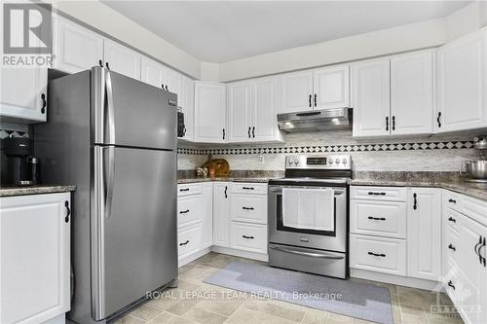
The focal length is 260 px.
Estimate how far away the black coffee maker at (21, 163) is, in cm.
182.2
